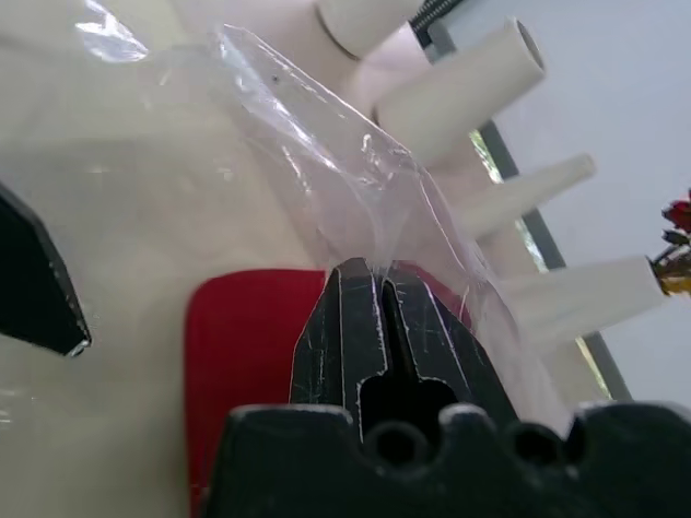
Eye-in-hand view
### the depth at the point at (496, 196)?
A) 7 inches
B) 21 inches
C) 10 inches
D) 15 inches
D

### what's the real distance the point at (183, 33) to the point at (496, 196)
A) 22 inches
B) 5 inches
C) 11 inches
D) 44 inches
C

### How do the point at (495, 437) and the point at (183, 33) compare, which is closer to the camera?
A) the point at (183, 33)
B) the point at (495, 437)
B

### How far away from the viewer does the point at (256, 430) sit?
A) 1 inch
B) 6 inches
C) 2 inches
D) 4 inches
C

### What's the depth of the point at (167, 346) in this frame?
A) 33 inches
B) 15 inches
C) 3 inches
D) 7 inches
D

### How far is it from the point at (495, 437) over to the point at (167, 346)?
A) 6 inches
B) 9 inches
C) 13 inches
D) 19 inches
A

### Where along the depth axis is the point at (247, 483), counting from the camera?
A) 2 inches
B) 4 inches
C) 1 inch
A

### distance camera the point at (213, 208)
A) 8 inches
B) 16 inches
A

